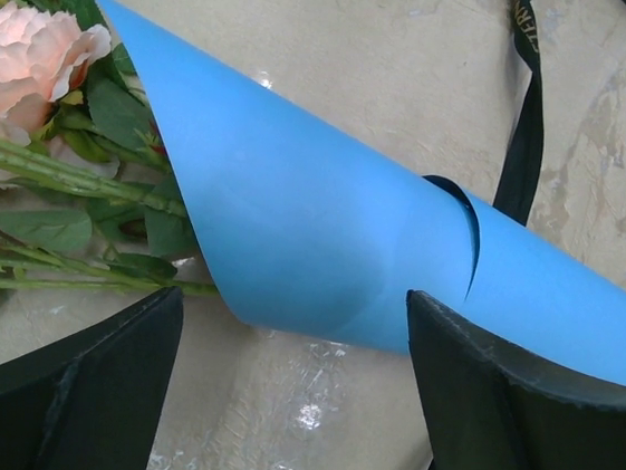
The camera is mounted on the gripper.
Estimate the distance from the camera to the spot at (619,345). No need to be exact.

Approximately 234 millimetres.

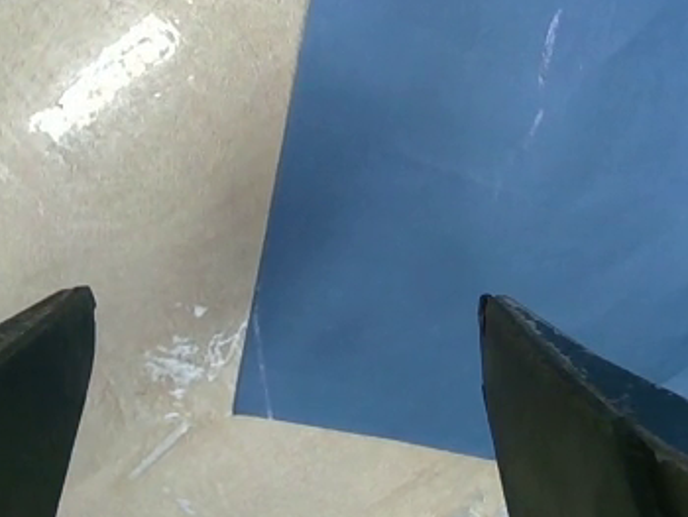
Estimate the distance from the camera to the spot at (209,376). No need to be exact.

Approximately 235 millimetres.

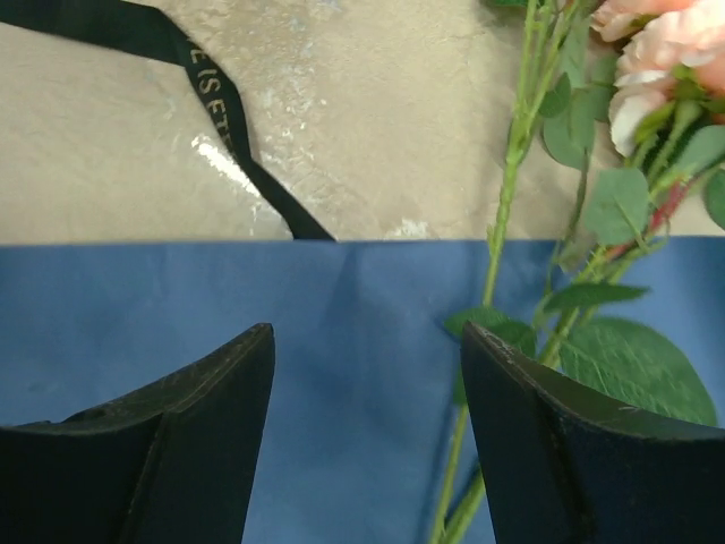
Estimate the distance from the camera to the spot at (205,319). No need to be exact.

Approximately 216 millimetres.

